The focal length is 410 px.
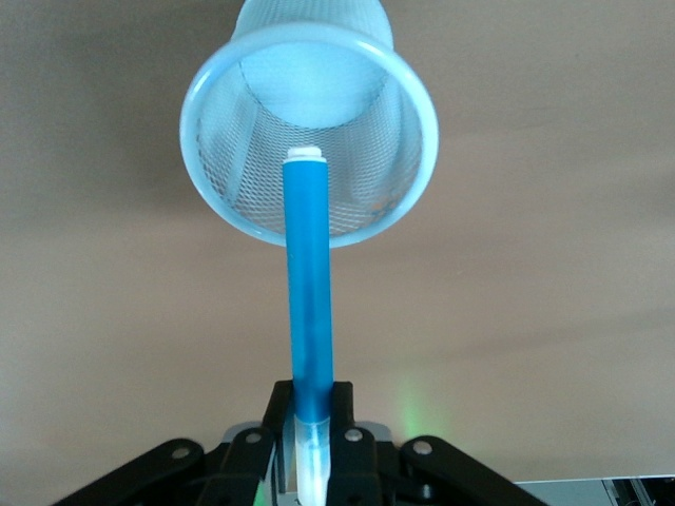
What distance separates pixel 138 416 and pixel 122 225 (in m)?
0.34

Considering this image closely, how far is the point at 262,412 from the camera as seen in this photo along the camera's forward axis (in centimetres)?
51.5

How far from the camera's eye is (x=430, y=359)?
0.43m

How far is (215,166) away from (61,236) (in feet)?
0.68

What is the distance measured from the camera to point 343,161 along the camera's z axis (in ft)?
0.68

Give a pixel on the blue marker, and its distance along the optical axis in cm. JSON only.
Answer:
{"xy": [309, 285], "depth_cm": 13.9}

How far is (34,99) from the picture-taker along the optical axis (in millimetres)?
224

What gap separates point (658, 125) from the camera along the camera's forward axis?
0.24 m

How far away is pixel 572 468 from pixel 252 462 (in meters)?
0.77

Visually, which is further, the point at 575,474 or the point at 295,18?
the point at 575,474

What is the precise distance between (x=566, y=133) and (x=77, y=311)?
1.338ft

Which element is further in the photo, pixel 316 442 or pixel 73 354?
pixel 73 354

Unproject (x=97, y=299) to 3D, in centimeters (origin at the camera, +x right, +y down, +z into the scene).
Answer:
(-21.0, 3.9, 35.1)

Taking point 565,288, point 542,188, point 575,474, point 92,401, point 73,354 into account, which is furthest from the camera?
point 575,474

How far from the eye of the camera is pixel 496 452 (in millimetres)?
625

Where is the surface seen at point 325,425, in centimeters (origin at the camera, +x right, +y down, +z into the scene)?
(-0.5, 6.3, 15.0)

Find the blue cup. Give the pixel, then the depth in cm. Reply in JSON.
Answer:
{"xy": [309, 136], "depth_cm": 22.9}

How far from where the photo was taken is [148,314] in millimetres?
366

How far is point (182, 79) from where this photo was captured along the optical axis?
0.22m
